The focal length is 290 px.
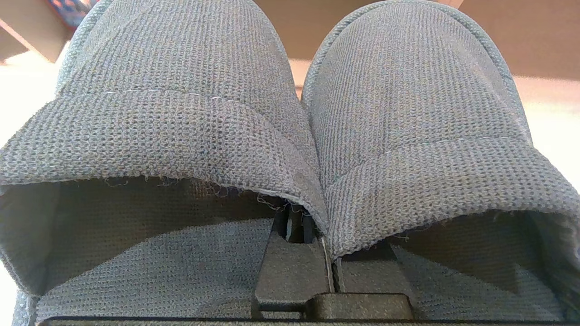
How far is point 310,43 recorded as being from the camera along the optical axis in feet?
2.30
